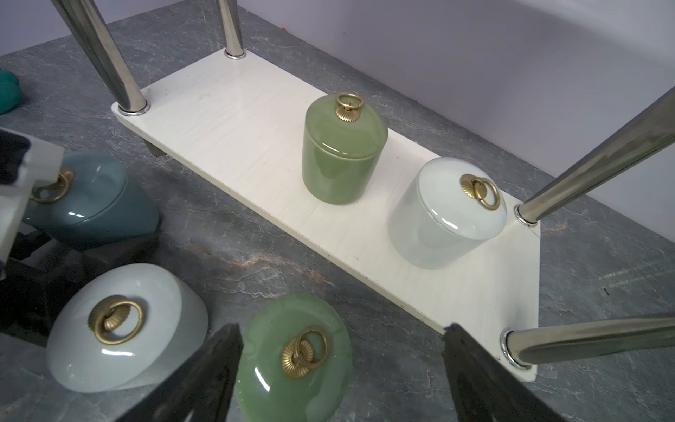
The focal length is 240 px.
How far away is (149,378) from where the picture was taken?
0.16 metres

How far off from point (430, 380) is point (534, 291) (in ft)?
0.46

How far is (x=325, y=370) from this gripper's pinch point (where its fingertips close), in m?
0.08

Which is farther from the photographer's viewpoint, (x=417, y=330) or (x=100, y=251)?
(x=417, y=330)

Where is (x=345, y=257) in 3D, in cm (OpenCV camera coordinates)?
(0.6, 4.7, 22.8)

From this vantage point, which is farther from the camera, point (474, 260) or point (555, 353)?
point (474, 260)

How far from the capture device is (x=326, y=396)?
151 mm

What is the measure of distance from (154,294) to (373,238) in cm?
18.5

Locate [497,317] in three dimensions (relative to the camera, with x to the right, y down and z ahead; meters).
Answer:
(0.152, 0.100, 0.226)

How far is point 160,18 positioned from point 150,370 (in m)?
0.61

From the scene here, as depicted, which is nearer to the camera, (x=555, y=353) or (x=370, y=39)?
(x=555, y=353)

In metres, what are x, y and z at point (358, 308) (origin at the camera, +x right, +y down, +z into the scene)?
(0.021, 0.109, 0.269)

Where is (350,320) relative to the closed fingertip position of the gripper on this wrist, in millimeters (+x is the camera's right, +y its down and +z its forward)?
(12, 68, 166)

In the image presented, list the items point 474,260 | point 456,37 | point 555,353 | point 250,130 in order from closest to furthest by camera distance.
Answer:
point 555,353 → point 474,260 → point 250,130 → point 456,37

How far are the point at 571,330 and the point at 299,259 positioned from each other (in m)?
0.24

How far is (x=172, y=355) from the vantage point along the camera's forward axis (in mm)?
165

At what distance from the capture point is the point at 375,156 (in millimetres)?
206

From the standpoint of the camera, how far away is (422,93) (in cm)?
48.8

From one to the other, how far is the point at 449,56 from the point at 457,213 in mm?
378

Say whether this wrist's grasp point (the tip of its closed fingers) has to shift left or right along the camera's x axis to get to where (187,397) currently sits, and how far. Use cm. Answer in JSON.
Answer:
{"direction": "left", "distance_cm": 4.3}

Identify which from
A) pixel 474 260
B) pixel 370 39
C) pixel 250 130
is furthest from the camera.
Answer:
pixel 370 39

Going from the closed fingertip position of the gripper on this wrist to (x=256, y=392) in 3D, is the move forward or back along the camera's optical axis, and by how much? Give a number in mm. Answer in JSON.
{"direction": "forward", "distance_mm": 50}

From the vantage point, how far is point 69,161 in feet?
0.68

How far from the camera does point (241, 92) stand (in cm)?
31.8

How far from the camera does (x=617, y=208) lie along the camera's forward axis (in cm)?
44.2

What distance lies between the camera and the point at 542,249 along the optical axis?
36.3 centimetres

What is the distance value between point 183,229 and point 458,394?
0.30 m
